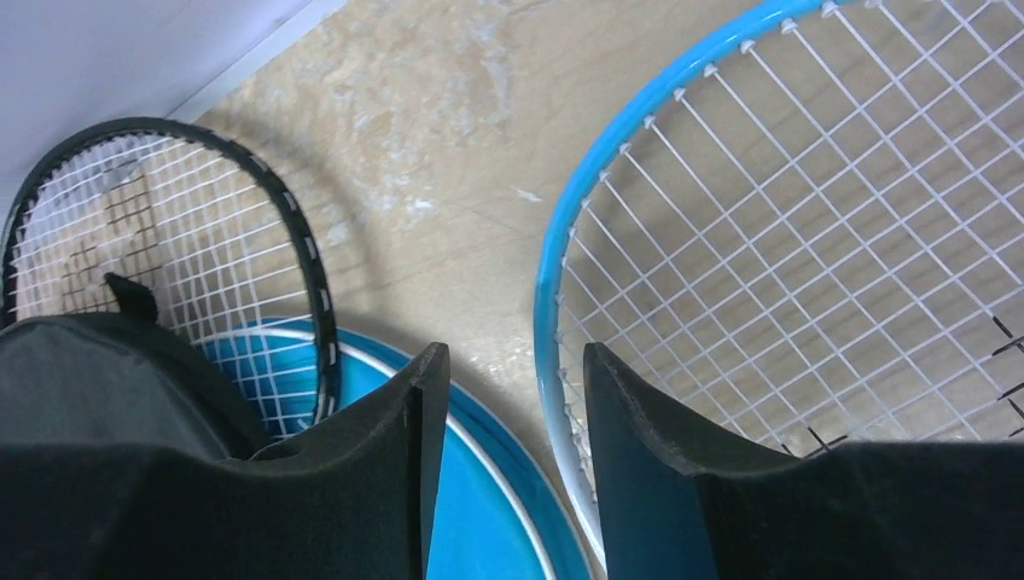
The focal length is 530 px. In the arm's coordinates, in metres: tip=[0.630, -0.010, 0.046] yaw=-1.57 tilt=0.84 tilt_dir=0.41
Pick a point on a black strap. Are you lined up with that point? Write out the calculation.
Black strap: pixel (137, 301)
Spot straight below the gripper: (539, 339)
Gap right in the image ≈ -0.174 m
Gap up in the image ≈ 0.003 m
Image right, in the arm's axes = (cos(yaw), sin(yaw)) = (cos(-1.57), sin(-1.57)) = (0.001, -1.000)
Image up, in the arm's axes = (-sin(yaw), cos(yaw)) = (1.000, 0.001)
Move = gap right × image right + gap up × image up = -0.174 × (0.001, -1.000) + 0.003 × (1.000, 0.001) = (0.003, 0.174) m
New position = tip + move = (0.630, -0.010) + (0.003, 0.174) = (0.633, 0.164) m
Distance to move = √(0.003² + 0.174²) = 0.174 m
Lined up (within 0.02 m)? 0.174 ≥ 0.02, so no
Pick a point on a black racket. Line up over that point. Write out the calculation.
Black racket: pixel (151, 204)
Spot straight below the gripper: (539, 339)
Gap right in the image ≈ -0.195 m
Gap up in the image ≈ 0.044 m
Image right, in the arm's axes = (cos(yaw), sin(yaw)) = (cos(-1.57), sin(-1.57)) = (0.001, -1.000)
Image up, in the arm's axes = (-sin(yaw), cos(yaw)) = (1.000, 0.001)
Move = gap right × image right + gap up × image up = -0.195 × (0.001, -1.000) + 0.044 × (1.000, 0.001) = (0.044, 0.195) m
New position = tip + move = (0.630, -0.010) + (0.044, 0.195) = (0.674, 0.185) m
Distance to move = √(0.044² + 0.195²) = 0.200 m
Lined up already (within 0.02 m)? 0.200 ≥ 0.02, so no
